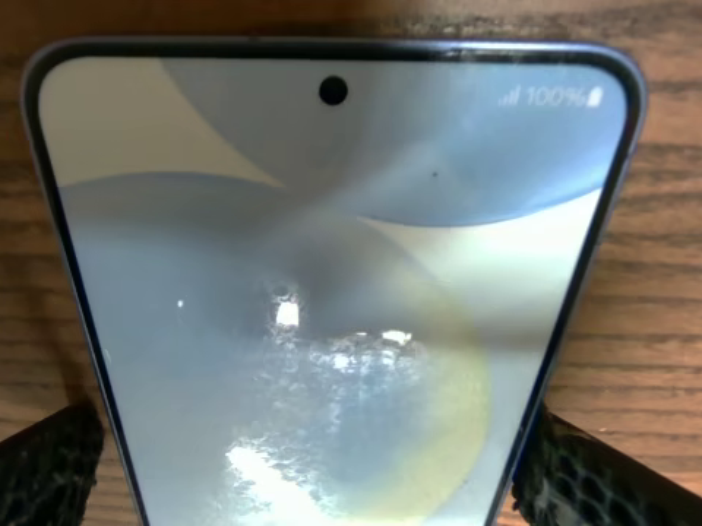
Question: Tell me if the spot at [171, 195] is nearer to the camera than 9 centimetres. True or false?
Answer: True

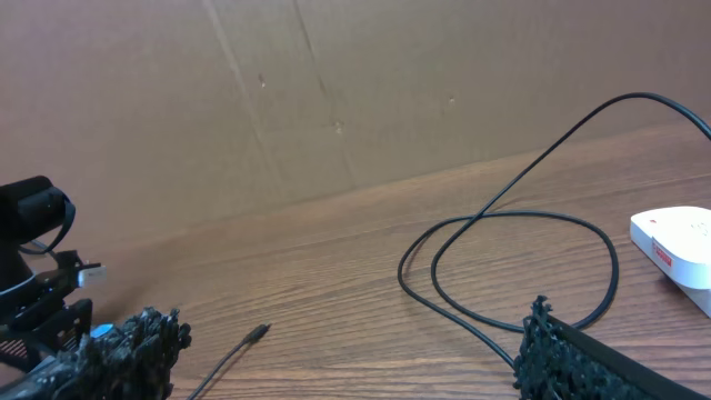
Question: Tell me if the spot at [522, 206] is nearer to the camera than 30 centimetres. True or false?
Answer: False

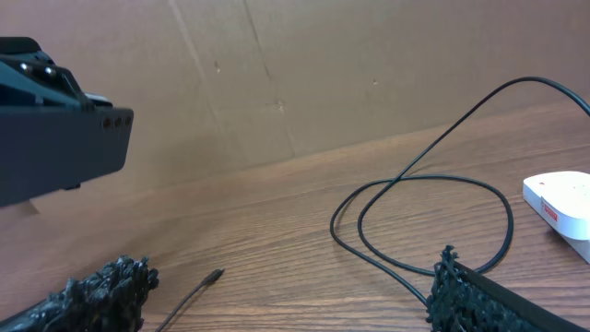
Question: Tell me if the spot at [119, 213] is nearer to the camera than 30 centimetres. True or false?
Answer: False

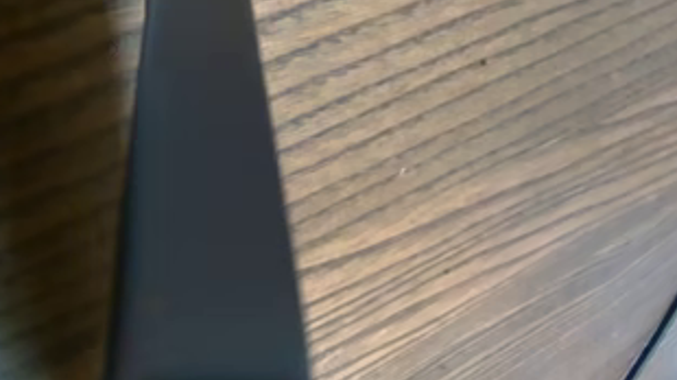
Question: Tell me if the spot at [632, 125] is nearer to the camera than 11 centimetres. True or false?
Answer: False

